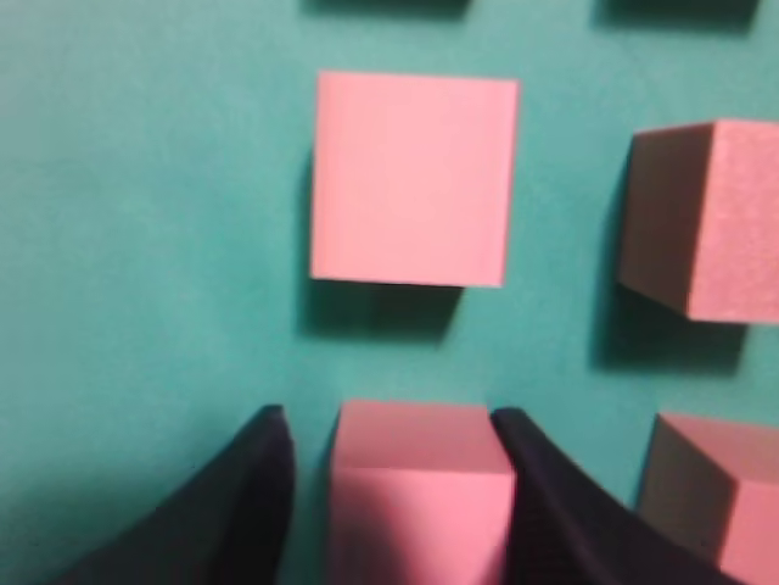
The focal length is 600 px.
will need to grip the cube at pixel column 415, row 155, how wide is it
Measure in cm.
2.9 cm

